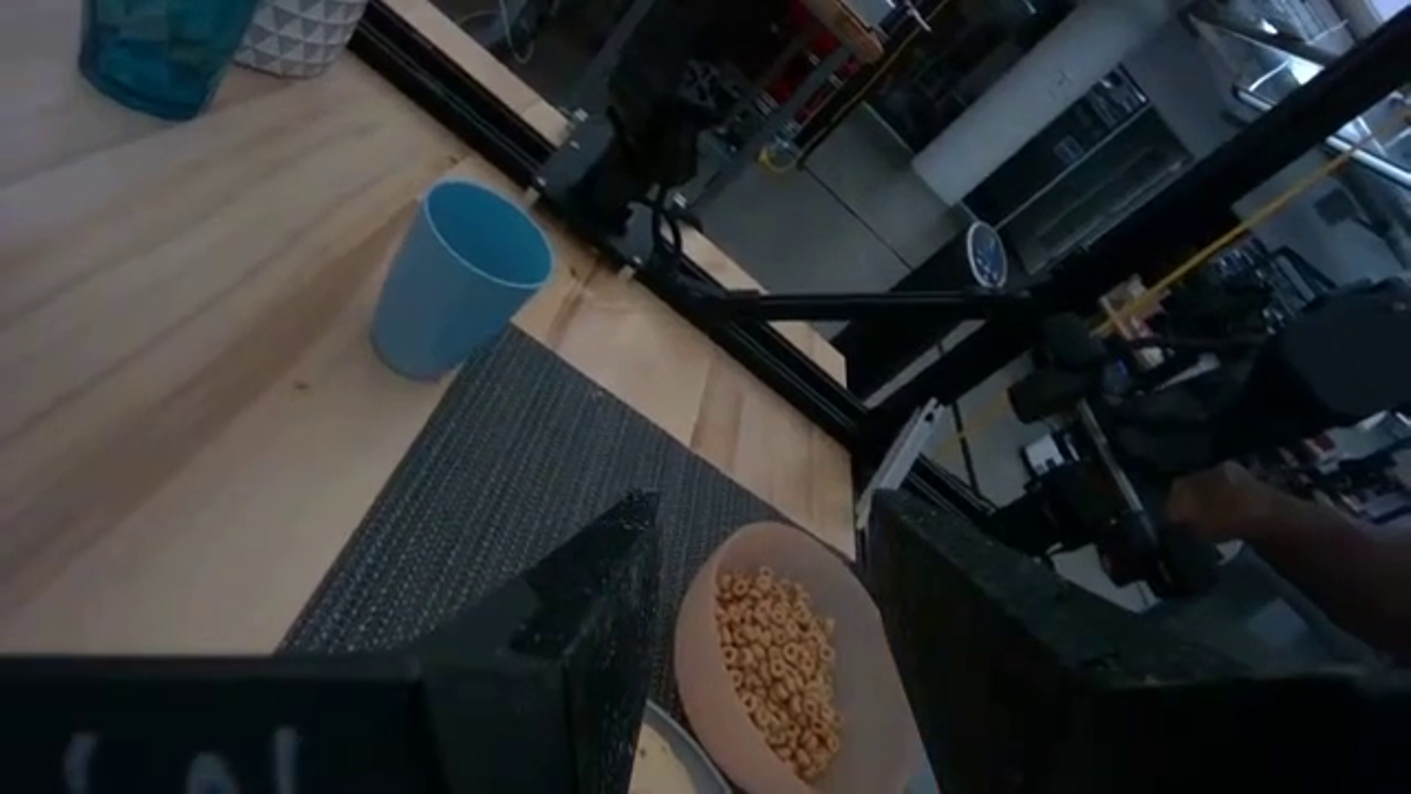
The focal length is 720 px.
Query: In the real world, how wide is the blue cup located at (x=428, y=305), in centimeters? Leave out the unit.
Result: 6.8
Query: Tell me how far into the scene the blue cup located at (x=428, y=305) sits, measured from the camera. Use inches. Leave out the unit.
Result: 15.2
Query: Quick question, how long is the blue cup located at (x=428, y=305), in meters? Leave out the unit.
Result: 0.118
